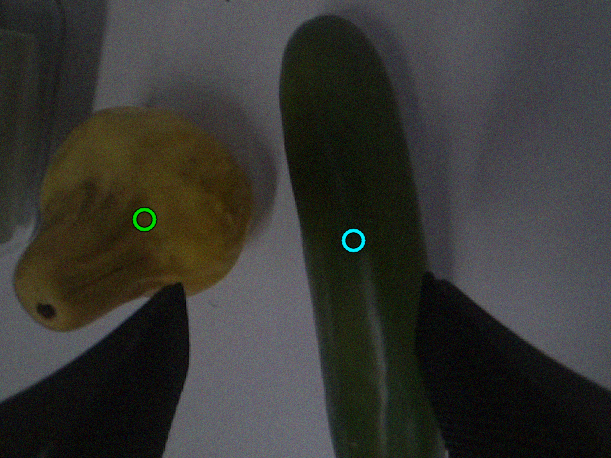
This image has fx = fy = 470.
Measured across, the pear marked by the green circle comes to 6.8 cm.
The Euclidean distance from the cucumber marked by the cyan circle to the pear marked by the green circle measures 6.5 cm.
